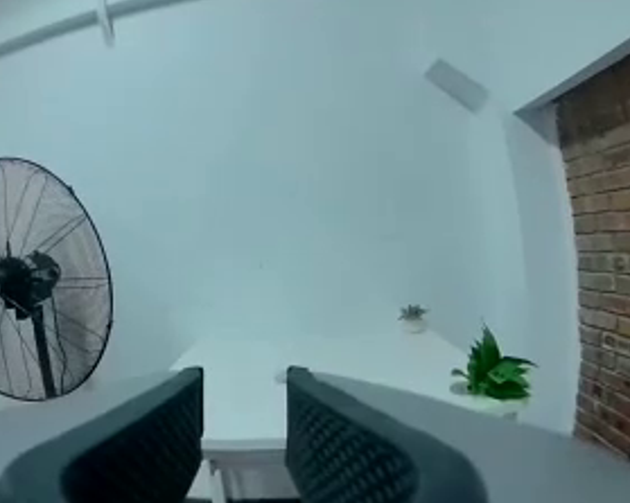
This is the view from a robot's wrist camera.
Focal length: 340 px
[INFO] sensor-to-point at (448, 330) distance: 1168 millimeters
[INFO] viewer distance to the point at (305, 276): 1127 millimeters
[INFO] the point at (125, 206) z distance from camera: 1068 millimeters
[INFO] true distance the point at (125, 206) to the point at (301, 30): 901 millimeters
[INFO] the point at (398, 68) distance from the point at (448, 330): 917 millimeters
